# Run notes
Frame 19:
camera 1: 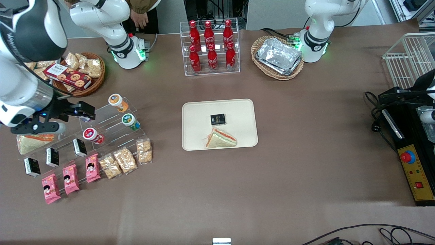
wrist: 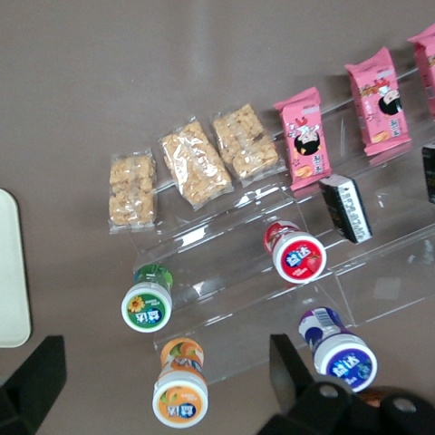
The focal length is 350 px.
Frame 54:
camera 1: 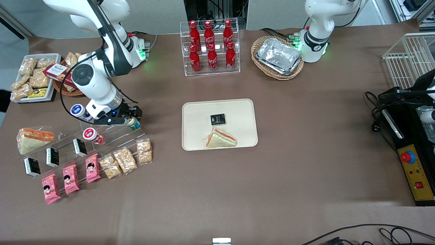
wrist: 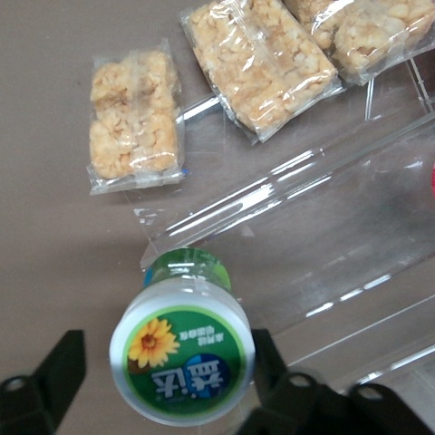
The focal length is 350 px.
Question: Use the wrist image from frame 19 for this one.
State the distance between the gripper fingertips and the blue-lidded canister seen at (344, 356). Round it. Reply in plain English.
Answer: 25 centimetres away.

